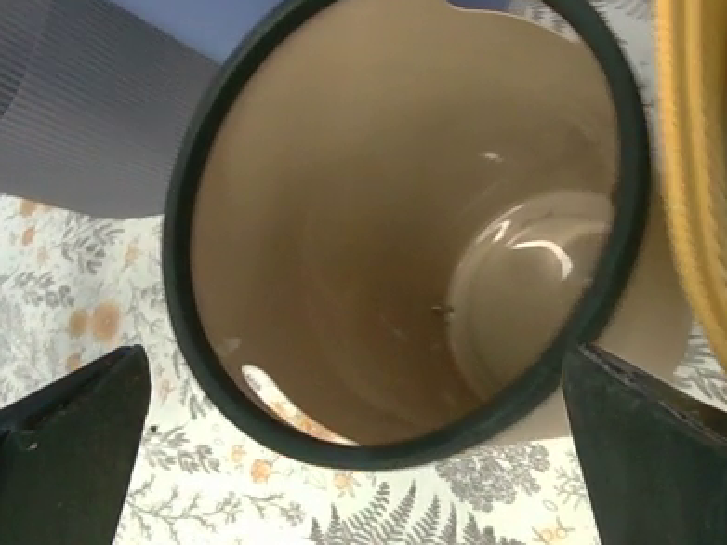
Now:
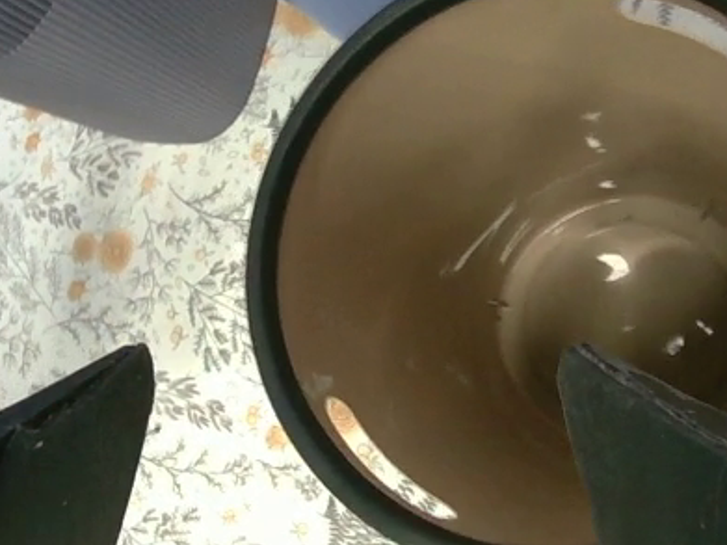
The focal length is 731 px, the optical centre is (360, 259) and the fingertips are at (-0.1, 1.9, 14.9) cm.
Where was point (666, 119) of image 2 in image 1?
[548, 110]
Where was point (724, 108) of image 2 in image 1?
[584, 88]
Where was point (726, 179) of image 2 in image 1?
[617, 161]
